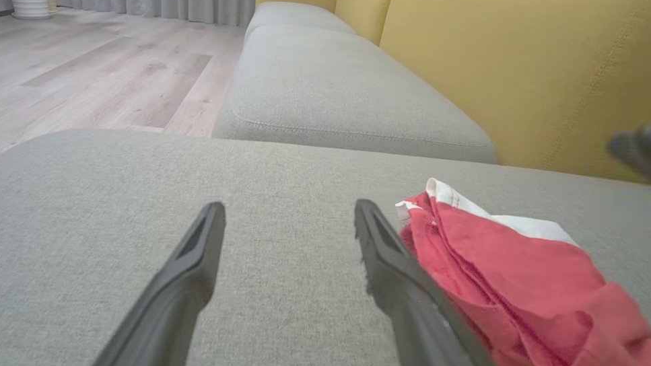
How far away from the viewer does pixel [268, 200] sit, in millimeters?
306 mm
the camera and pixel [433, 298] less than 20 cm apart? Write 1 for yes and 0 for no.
1
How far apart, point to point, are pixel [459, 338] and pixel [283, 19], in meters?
1.791 m
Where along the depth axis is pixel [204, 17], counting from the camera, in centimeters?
330.8 cm
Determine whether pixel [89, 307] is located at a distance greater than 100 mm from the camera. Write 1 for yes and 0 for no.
1
